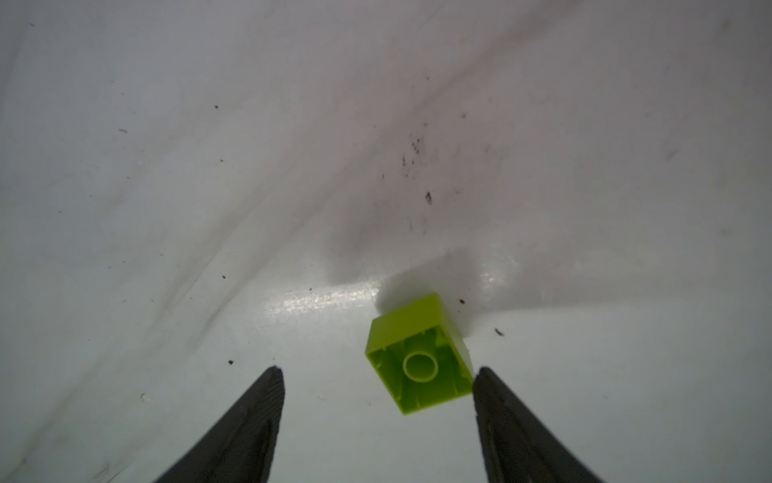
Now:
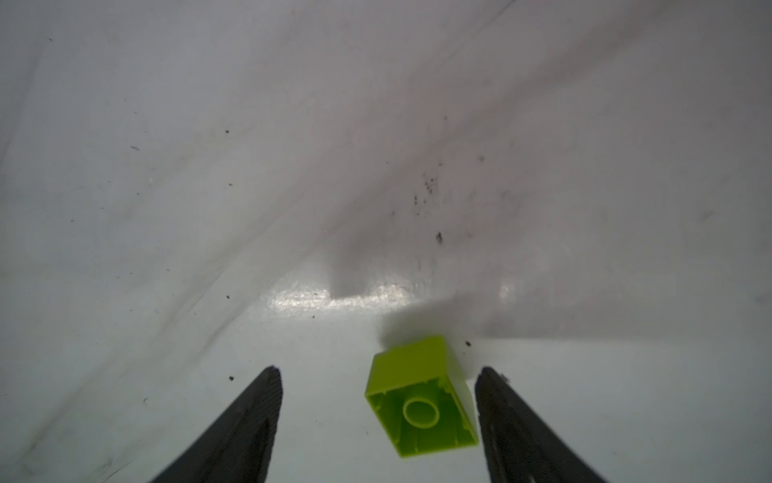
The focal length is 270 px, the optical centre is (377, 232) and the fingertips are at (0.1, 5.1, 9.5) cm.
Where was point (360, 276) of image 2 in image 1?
[354, 243]
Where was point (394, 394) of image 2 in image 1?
[394, 351]
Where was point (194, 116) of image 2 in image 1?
[182, 93]
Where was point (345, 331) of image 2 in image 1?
[343, 301]
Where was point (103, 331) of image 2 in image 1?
[96, 326]
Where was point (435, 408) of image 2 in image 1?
[433, 360]
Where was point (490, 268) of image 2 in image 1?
[479, 223]
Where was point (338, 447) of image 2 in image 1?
[342, 420]
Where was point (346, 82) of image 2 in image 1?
[330, 50]
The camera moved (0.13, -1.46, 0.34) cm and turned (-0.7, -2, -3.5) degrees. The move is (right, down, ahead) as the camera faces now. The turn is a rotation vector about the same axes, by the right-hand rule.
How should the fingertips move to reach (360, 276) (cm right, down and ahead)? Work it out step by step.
Same point in image 1: (354, 243)
Lens distortion: small
With the camera's turn undone = (354, 243) rotated by (0.7, 2, 3.5) degrees = (363, 239)
Disparity in y = 239 - 276 = -37 px
Pixels from centre = 239 - 232 = 7 px
Depth = (focal length · move down - pixels from centre · move ahead) / disparity = (270 · (-1.46) - 7 · 0.34) / (-37) = (-394.2 - 2.38) / (-37) = -396.58 / (-37) = 10.7 cm
Right of the camera = (x - centre x) · depth / focal length = (360 - 377) · 10.7 / 270 = -0.7 cm
Down from the camera = (y - centre y) · depth / focal length = (276 - 232) · 10.7 / 270 = 1.7 cm
From the fingertips = (right, down, depth) - fingertips = (-0.7, 1.7, 10.7) - (0.1, 5.1, 9.5) = (-0.8, -3.4, 1.2) cm
Would closing now pinch that exact spot? no
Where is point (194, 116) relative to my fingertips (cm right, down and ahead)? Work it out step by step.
Same point in image 1: (182, 93)
Lens distortion: small
With the camera's turn undone = (182, 93) rotated by (0.7, 2, 3.5) degrees = (203, 81)
Disparity in y = 81 - 116 = -35 px
Pixels from centre = 81 - 232 = -151 px
Depth = (focal length · move down - pixels from centre · move ahead) / disparity = (270 · (-1.46) - (-151) · 0.34) / (-35) = (-394.2 - (-51.34)) / (-35) = -342.86 / (-35) = 9.8 cm
Right of the camera ≈ -6.6 cm
Down from the camera ≈ -3.9 cm
From the fingertips = (right, down, depth) - fingertips = (-6.6, -3.9, 9.8) - (0.1, 5.1, 9.5) = (-6.7, -9.0, 0.3) cm
Would closing now pinch that exact spot? no
